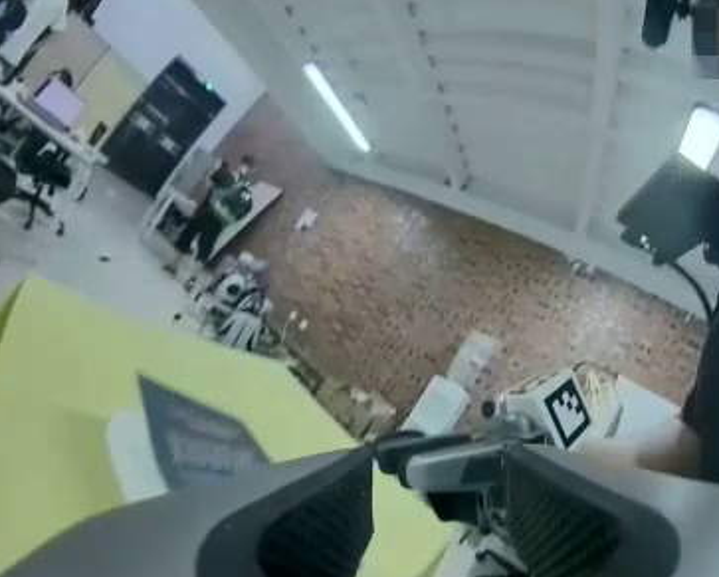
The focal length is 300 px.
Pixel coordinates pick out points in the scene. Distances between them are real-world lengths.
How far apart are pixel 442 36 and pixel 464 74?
349mm

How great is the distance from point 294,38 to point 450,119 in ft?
6.679

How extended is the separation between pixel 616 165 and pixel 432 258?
2.003m

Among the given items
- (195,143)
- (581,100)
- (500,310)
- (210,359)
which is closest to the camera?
(210,359)

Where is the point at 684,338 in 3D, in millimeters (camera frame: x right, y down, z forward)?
(2687, 411, 1591)

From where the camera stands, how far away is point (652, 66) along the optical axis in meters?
0.937

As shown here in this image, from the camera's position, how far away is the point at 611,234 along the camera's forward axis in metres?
2.242

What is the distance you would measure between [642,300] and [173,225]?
7456 mm

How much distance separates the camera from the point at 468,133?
2687mm

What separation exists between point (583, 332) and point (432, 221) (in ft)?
6.722

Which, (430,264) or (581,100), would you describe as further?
(430,264)

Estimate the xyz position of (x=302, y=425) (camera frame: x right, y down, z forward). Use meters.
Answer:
(-0.119, 0.261, 0.565)

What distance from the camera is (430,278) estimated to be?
312.1 cm

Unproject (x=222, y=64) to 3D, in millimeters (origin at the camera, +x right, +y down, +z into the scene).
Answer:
(-3882, -5814, 7019)

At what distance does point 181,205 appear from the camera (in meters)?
4.173

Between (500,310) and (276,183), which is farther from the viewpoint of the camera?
(276,183)

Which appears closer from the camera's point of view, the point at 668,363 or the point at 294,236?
the point at 668,363

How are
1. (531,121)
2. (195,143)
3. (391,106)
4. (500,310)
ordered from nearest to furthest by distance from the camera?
(531,121)
(500,310)
(391,106)
(195,143)

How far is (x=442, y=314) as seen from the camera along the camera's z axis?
114.03 inches

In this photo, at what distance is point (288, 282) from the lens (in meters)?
4.200

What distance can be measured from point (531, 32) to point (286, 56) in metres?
2.904

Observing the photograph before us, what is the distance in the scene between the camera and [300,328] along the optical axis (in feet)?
12.422

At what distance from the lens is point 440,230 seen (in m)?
3.292
